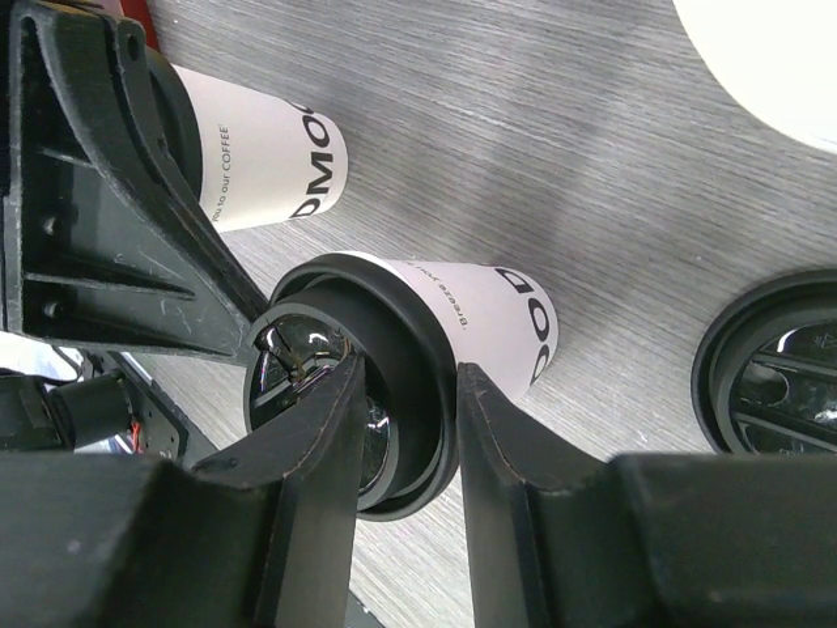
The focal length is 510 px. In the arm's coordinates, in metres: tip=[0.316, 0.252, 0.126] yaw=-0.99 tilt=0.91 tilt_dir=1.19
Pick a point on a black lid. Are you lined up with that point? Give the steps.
Black lid: at (765, 363)
Going straight down, the gripper lands at: (410, 375)
Offset right in the picture ~ 0.082 m
Offset up in the picture ~ -0.004 m
Picture right, in the arm's axes = (cos(yaw), sin(yaw)) = (cos(-0.99), sin(-0.99)) = (0.549, -0.836)
Picture up, in the arm's axes = (-sin(yaw), cos(yaw)) = (0.836, 0.549)
Move = offset right * picture right + offset up * picture up = 0.082 * (0.549, -0.836) + (-0.004) * (0.836, 0.549) = (0.042, -0.071) m
Target = tip + move = (0.316, 0.252) + (0.042, -0.071) = (0.358, 0.181) m
Distance to move = sqrt(0.042**2 + (-0.071)**2) = 0.082 m
Lined up (within 0.02 m)? 0.082 >= 0.02, so no
